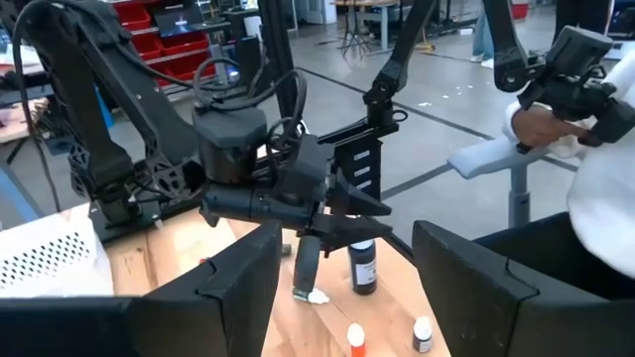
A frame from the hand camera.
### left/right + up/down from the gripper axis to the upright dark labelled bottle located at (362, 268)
Right by 4.0 centimetres, down by 17.6 centimetres.

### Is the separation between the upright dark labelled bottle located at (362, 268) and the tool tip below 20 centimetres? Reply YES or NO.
NO.

